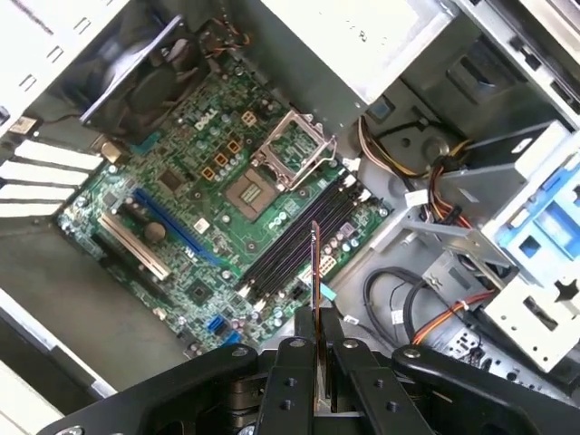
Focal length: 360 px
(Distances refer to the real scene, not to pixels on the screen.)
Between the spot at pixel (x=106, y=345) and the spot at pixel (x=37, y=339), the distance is 3.0 inches.
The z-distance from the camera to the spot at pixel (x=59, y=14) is 7.7 inches.
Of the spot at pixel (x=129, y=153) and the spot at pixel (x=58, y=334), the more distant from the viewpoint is the spot at pixel (x=129, y=153).
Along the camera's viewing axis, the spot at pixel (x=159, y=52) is 8.9 inches out.
